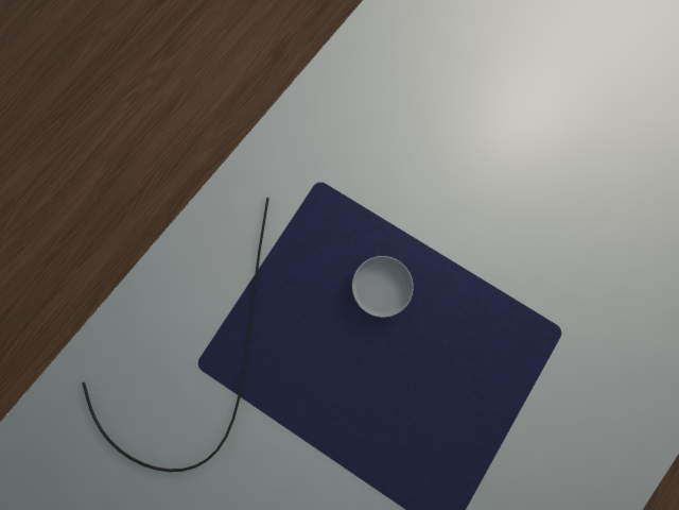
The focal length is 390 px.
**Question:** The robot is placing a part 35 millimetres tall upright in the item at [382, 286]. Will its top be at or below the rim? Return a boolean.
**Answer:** false

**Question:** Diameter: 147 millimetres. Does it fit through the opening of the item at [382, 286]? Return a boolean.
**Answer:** false

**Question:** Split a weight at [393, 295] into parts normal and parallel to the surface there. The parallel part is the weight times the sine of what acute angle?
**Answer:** 0 degrees

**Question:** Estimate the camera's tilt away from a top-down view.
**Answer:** 8 degrees

